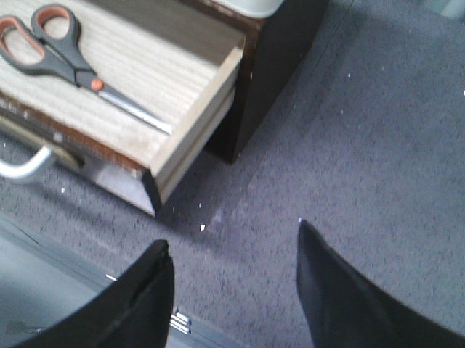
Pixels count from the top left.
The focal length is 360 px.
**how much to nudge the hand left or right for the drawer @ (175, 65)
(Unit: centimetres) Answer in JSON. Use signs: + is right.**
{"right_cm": -5.6}

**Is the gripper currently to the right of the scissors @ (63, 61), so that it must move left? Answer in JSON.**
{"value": true}

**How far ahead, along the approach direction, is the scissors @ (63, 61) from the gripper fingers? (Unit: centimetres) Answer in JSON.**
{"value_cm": 22.6}

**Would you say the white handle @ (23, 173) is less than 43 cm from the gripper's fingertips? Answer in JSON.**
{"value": true}

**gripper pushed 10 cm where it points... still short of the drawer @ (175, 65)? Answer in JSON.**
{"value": true}

